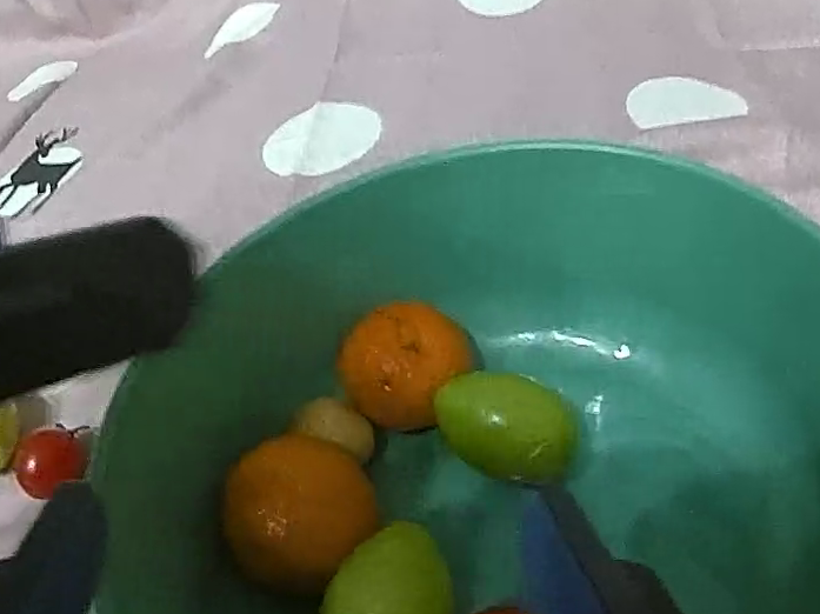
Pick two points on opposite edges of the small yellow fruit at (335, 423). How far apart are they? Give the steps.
Physical size ≈ 2.6 cm
Edges: (302, 408), (374, 442)
Apparent size = sqrt((374 - 302)^2 + (442 - 408)^2) = 80 px
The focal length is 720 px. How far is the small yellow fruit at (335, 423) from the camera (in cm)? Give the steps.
Depth = focal length * physical size / apparent size = 720 * 2.6 / 80 = 23.4 cm
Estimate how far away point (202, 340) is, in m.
0.21
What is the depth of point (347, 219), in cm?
23.1
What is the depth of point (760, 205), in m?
0.18
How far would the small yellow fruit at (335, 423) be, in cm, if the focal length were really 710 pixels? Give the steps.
Depth = focal length * physical size / apparent size = 710 * 2.6 / 80 = 23.1 cm
